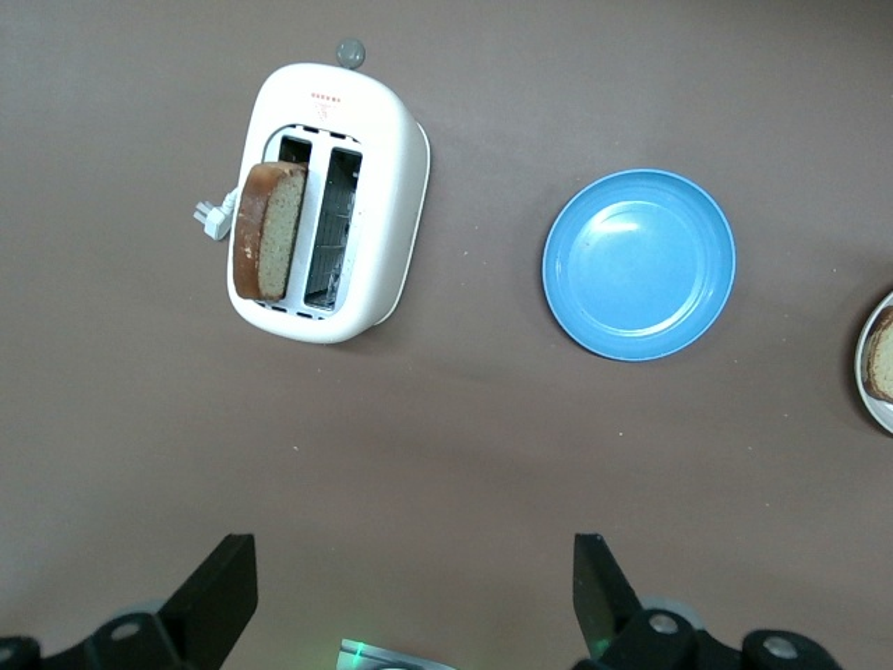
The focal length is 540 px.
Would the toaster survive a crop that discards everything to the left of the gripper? No
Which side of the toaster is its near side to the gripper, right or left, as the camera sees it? Right
